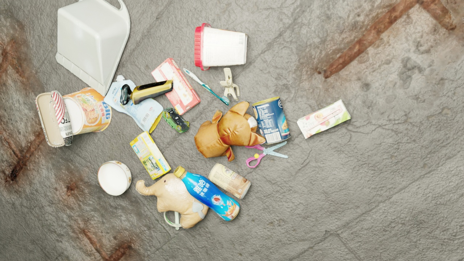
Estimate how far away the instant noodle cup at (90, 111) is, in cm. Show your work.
Edges: (84, 87), (96, 132)
Physical size ≈ 14.4 cm
Apparent size = √((96 − 84)² + (132 − 87)²) = 47 px
Focal length ≈ 330 px
Distance from the camera = focal length × physical size ÷ apparent size = 330 × 14.4 ÷ 47 = 101.1 cm
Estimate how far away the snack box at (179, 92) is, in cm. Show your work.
Edges: (160, 64), (191, 108)
Physical size ≈ 15.6 cm
Apparent size = √((191 − 160)² + (108 − 64)²) = 54 px
Distance from the camera = focal length × physical size ÷ apparent size = 330 × 15.6 ÷ 54 = 95.3 cm
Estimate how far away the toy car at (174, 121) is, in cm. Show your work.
Edges: (164, 110), (187, 130)
Physical size ≈ 9.2 cm
Apparent size = √((187 − 164)² + (130 − 110)²) = 30 px
Distance from the camera = focal length × physical size ÷ apparent size = 330 × 9.2 ÷ 30 = 101.2 cm
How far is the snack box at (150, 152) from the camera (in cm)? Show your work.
Edges: (137, 136), (162, 175)
Physical size ≈ 14.4 cm
Apparent size = √((162 − 137)² + (175 − 136)²) = 46 px
Distance from the camera = focal length × physical size ÷ apparent size = 330 × 14.4 ÷ 46 = 103.3 cm
